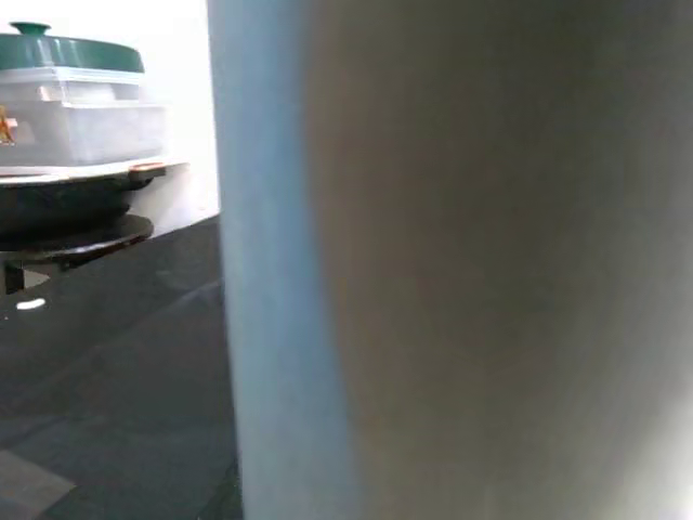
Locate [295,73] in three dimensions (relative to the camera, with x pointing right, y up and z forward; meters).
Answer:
(-0.005, 0.019, 0.045)

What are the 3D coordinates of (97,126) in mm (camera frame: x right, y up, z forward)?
(-295, 153, 519)

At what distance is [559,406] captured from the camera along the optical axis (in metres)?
0.066

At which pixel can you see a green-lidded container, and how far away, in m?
(75, 91), 0.502 m

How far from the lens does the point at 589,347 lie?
6.2 centimetres

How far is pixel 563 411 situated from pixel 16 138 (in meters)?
0.595

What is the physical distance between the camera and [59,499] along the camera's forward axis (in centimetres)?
14.8

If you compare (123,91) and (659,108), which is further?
(123,91)

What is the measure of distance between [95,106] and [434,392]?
580 mm

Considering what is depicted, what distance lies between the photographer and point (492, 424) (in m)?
0.068

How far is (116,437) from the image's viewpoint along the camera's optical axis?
173mm

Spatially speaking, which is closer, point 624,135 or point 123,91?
point 624,135

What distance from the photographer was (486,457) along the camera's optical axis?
0.070 metres

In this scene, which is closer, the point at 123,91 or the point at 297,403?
the point at 297,403

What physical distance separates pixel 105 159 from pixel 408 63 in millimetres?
564

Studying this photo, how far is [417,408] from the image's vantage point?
0.064 m

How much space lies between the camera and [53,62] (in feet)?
1.600

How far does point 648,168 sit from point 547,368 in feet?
0.100
